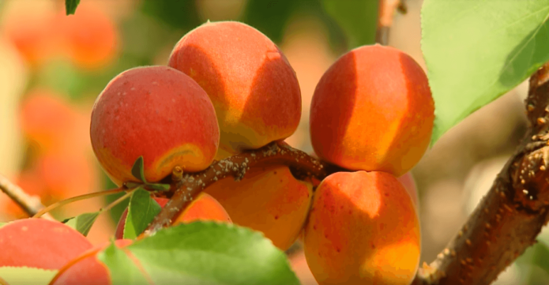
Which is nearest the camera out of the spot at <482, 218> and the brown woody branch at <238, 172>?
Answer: the brown woody branch at <238, 172>
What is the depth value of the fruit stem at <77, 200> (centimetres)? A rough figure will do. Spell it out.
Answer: twenty-eight centimetres
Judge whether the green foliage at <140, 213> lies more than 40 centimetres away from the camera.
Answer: no
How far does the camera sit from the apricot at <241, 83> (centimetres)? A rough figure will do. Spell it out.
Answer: thirty-one centimetres
